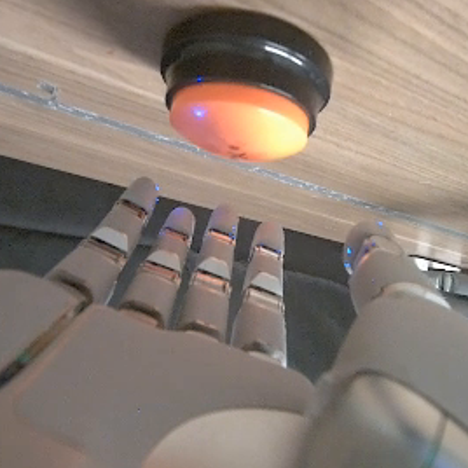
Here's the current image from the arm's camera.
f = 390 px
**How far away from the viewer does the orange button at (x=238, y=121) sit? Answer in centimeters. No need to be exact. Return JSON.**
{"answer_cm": 17}

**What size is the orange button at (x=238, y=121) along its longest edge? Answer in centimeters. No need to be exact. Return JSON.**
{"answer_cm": 6}

